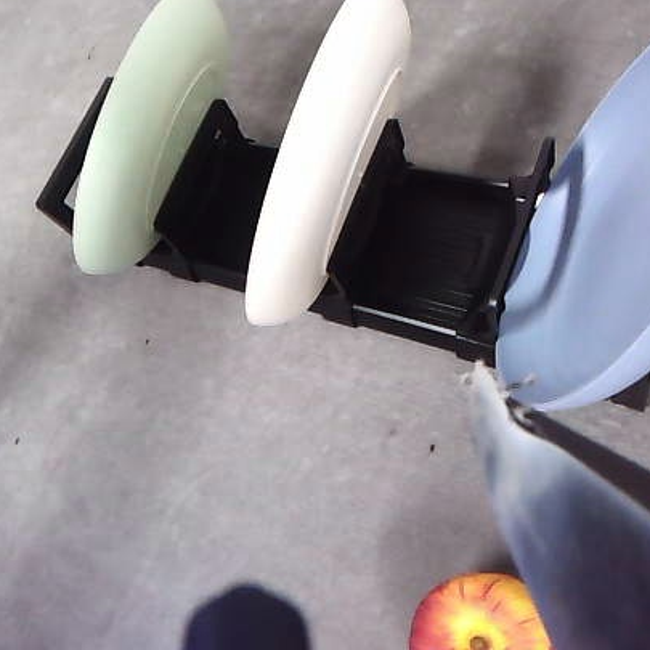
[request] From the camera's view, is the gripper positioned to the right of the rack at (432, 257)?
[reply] No.
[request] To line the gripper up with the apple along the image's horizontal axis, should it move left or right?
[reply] Right.
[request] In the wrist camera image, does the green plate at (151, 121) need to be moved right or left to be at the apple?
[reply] Right.
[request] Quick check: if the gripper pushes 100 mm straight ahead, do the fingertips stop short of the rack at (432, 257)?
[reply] Yes.
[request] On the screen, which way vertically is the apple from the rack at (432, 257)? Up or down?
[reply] Down.
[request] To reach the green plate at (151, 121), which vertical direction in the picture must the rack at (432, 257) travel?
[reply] Up.
